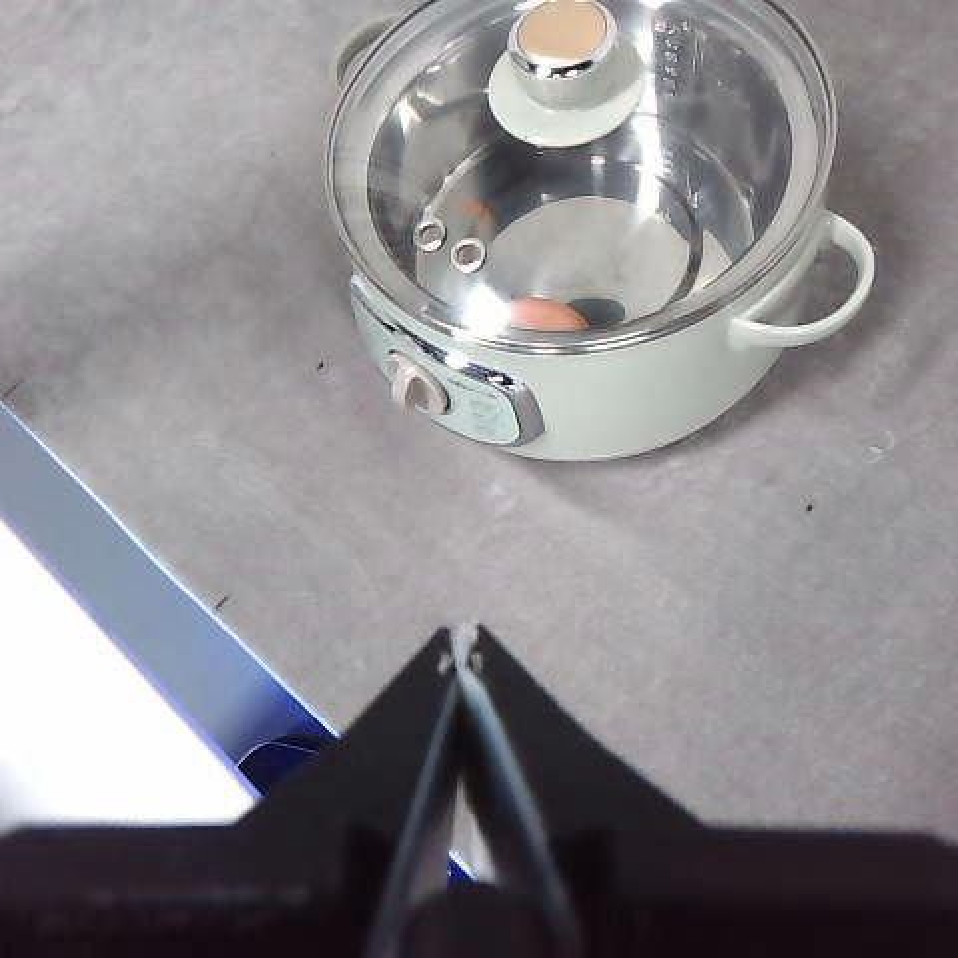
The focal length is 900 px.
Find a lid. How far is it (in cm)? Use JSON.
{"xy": [563, 174], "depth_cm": 54.7}
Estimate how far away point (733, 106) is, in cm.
46.2
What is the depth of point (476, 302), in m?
0.533
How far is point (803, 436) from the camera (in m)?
0.495
